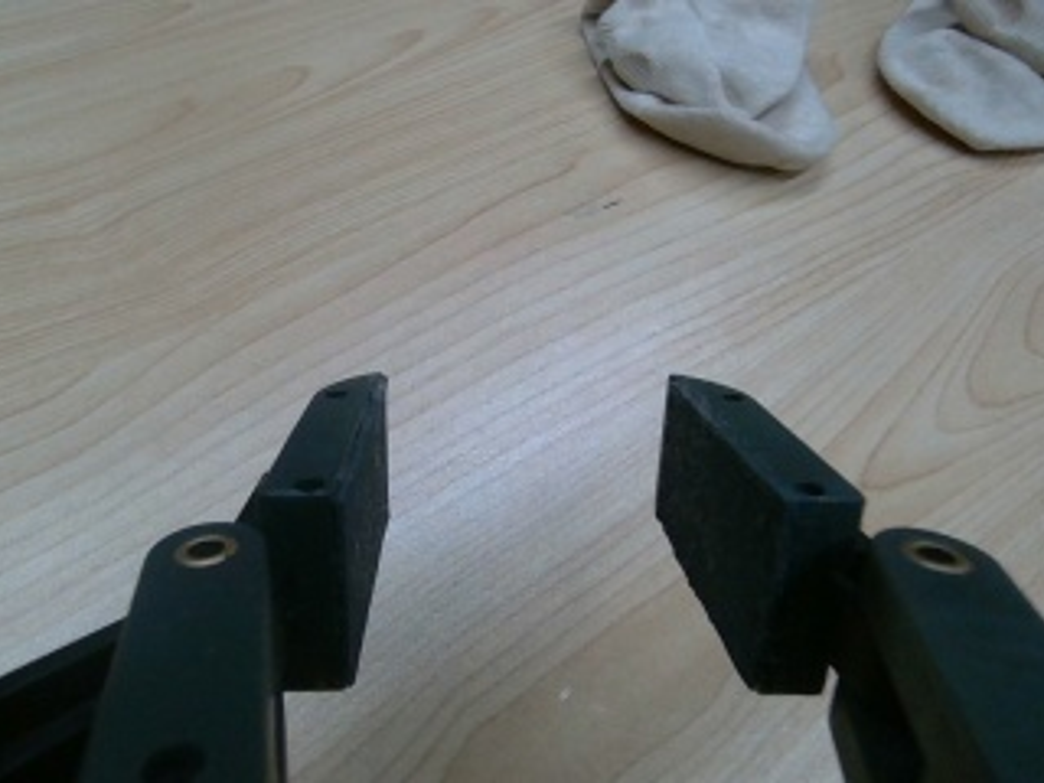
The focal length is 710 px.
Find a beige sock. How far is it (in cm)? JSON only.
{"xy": [699, 57], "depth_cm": 23.2}
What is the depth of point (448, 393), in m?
0.177
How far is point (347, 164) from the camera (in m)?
0.225
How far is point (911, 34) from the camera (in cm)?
29.0
